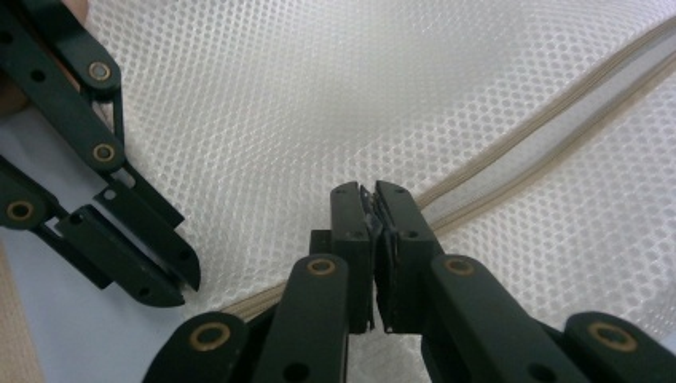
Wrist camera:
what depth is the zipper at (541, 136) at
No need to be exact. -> 14 centimetres
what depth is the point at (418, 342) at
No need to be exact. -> 9 centimetres
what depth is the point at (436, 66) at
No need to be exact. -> 15 centimetres
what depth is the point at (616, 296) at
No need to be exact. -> 9 centimetres
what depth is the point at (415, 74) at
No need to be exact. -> 15 centimetres
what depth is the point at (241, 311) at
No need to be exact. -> 9 centimetres
